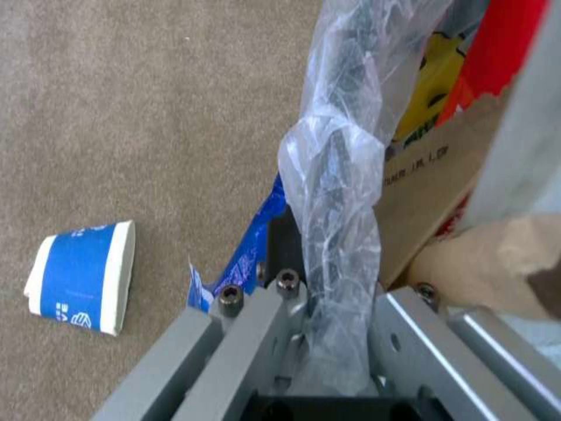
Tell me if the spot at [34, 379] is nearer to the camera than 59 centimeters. Yes.
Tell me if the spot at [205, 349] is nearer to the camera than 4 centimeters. No.
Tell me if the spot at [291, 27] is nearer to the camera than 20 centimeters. No.
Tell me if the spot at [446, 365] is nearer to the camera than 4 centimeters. No.
